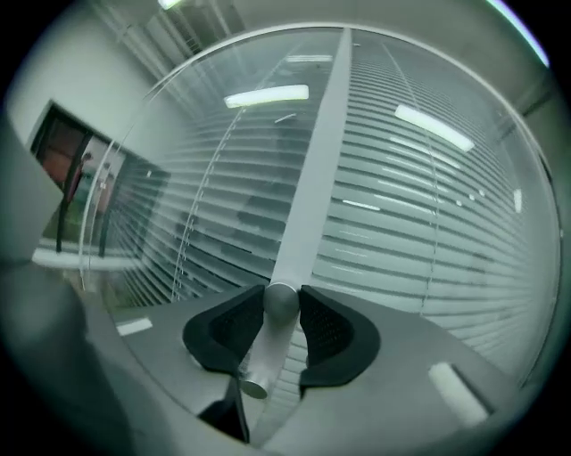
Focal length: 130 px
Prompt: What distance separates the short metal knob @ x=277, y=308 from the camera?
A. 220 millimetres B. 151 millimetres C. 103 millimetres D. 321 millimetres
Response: C.

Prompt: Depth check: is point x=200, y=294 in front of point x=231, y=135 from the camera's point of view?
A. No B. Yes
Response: B.

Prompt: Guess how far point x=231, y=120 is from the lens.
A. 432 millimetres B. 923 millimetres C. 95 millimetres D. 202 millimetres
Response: D.

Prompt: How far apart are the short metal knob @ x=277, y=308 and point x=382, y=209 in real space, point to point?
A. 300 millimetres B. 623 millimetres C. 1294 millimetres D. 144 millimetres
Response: D.

